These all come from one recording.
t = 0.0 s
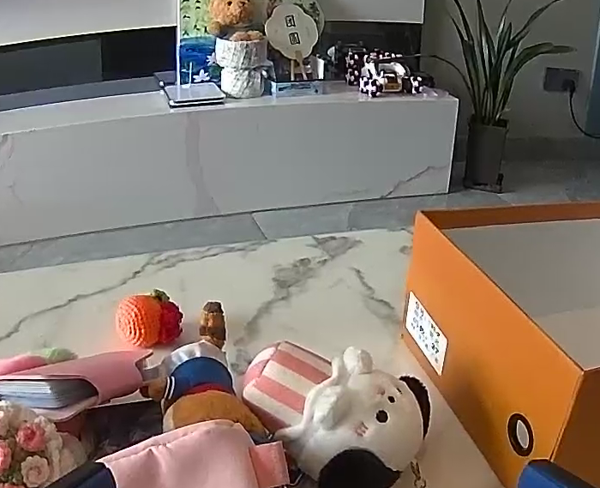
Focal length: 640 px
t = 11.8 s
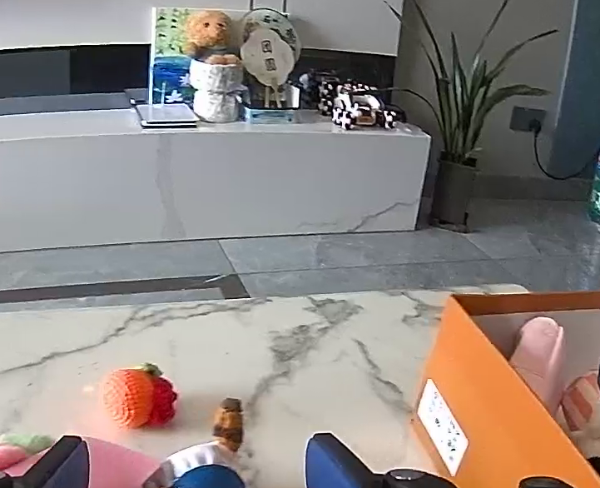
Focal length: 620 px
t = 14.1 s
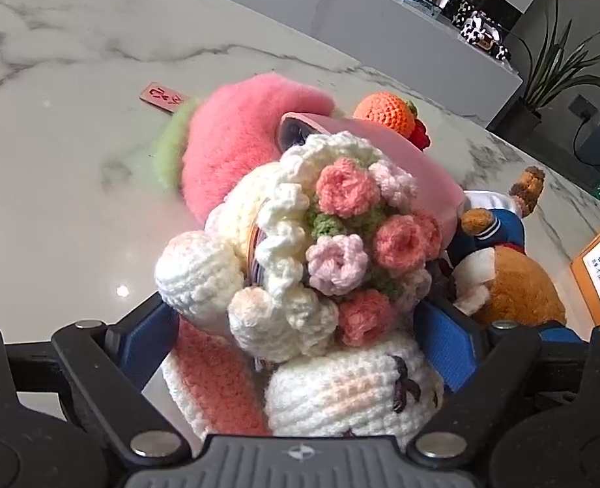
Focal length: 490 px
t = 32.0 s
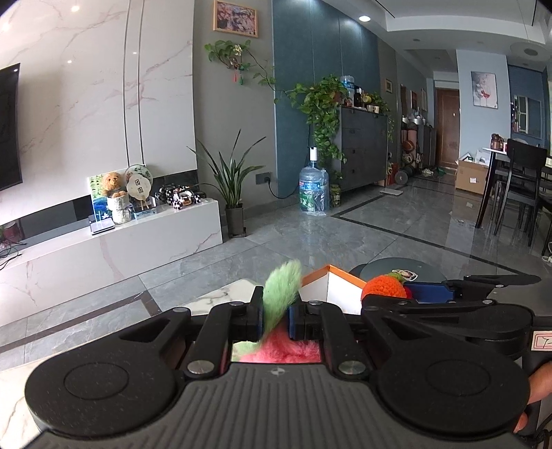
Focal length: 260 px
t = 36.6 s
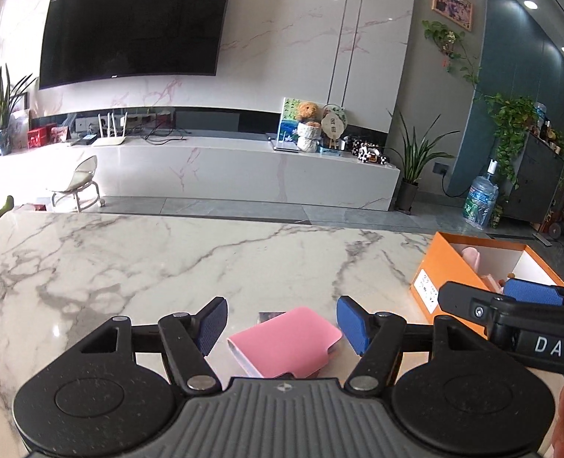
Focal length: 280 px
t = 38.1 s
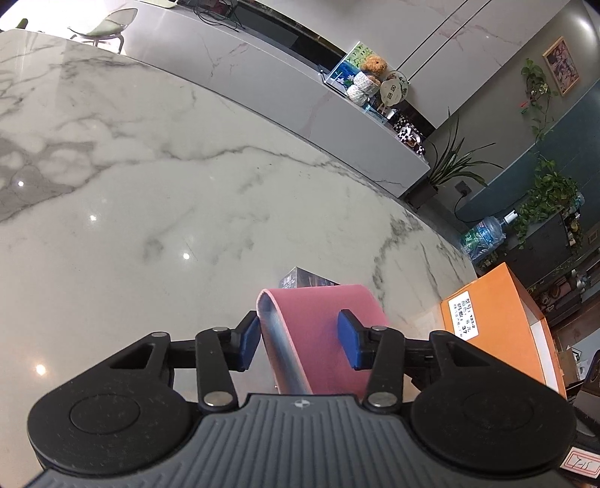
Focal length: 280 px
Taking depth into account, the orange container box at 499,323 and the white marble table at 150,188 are 402 mm apart.
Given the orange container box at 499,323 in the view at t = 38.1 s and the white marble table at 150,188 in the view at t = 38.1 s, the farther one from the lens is the orange container box.
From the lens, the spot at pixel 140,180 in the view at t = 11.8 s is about 1551 mm away.
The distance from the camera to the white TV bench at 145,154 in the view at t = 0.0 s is 1625 mm.
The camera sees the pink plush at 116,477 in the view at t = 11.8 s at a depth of 313 mm.
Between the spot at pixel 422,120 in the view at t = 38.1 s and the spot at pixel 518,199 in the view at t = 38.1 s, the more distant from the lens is the spot at pixel 518,199 in the view at t = 38.1 s.
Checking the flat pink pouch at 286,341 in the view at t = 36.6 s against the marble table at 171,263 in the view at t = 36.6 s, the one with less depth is the flat pink pouch.
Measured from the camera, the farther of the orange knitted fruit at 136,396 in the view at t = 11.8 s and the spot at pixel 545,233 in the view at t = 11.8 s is the spot at pixel 545,233 in the view at t = 11.8 s.
